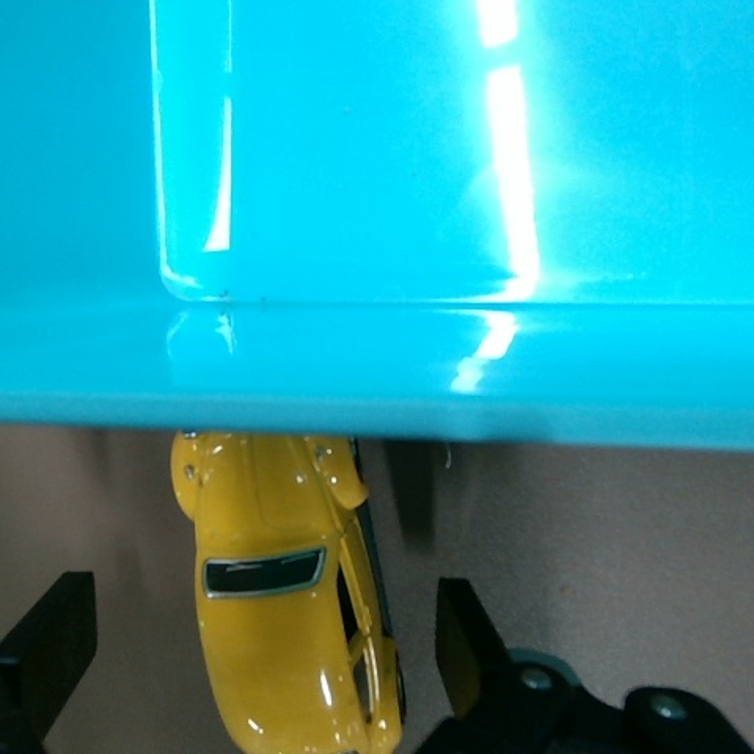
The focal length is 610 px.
gripper tip distance to the car seen at column 286, row 629:
2.4 cm
